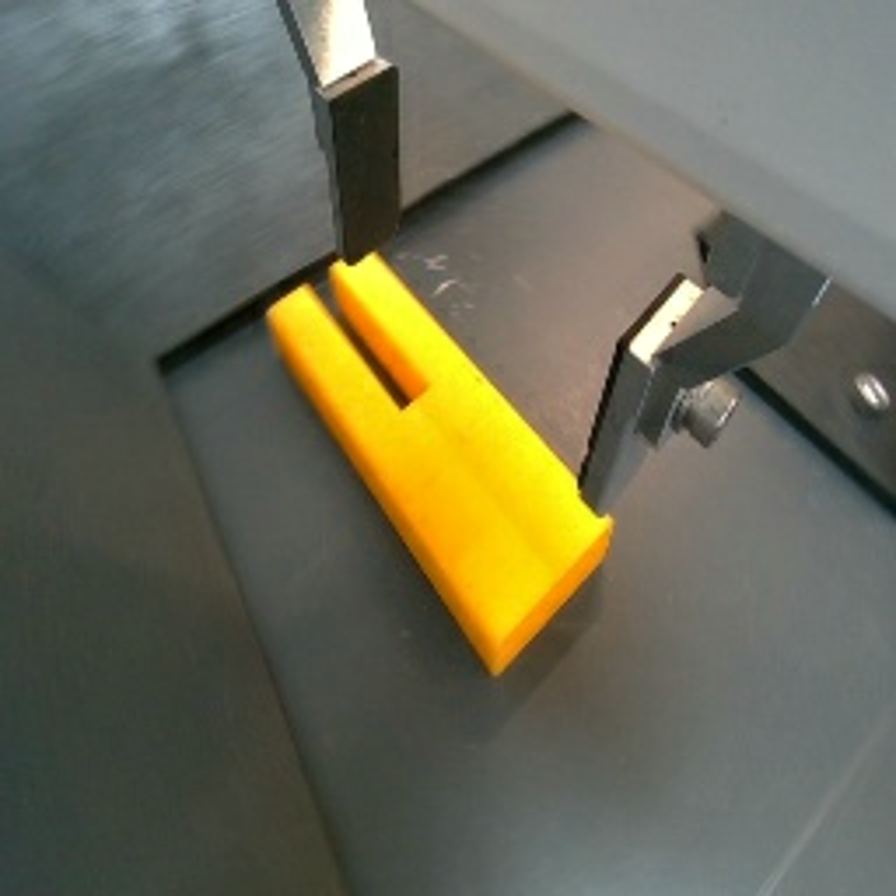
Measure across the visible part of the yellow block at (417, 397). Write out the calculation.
Real size ≈ 14.8 cm
Edge pixels: (333, 270), (557, 608)
Size in pixels = √((557 - 333)² + (608 - 270)²) = 405 px
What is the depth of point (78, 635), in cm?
13.9
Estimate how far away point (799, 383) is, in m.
0.220
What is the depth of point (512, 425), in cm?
20.1
